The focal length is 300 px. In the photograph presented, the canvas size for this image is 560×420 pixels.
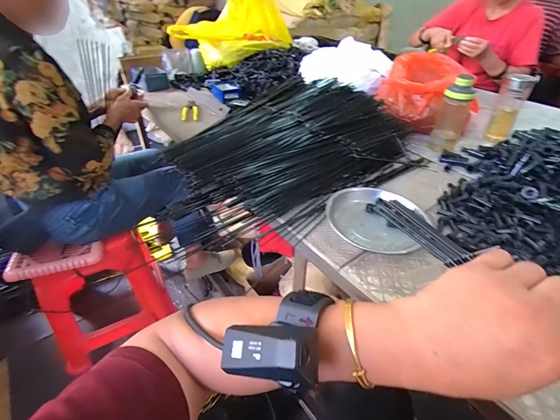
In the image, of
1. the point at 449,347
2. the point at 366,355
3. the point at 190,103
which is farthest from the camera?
the point at 190,103

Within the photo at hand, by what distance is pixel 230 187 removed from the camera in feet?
1.97

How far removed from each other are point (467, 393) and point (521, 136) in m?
1.02

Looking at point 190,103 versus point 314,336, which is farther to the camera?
point 190,103

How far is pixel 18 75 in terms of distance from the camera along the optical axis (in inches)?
27.33

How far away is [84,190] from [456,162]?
1059 millimetres

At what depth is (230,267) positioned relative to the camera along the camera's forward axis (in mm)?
1391

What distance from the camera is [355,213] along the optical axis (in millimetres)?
593

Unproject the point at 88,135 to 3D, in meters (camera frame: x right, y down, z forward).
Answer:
(-0.526, -0.206, 0.833)

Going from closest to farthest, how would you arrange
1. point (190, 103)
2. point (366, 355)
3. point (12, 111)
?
point (366, 355)
point (12, 111)
point (190, 103)

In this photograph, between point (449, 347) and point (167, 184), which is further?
point (167, 184)

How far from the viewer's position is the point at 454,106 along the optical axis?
31.22 inches

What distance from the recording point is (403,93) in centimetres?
93.7

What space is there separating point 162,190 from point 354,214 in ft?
2.52

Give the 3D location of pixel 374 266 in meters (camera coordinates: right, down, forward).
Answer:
(0.156, 0.093, 0.502)

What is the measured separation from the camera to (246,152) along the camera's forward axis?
68.4 cm

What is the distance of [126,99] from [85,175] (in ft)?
1.06

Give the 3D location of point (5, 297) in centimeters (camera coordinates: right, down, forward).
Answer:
(-122.5, 38.9, 135.6)

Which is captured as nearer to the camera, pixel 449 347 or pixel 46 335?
pixel 449 347

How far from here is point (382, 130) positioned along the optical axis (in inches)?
31.84

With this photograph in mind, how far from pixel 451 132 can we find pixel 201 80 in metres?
0.99

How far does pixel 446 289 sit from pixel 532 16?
185.7cm

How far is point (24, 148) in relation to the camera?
29.99 inches
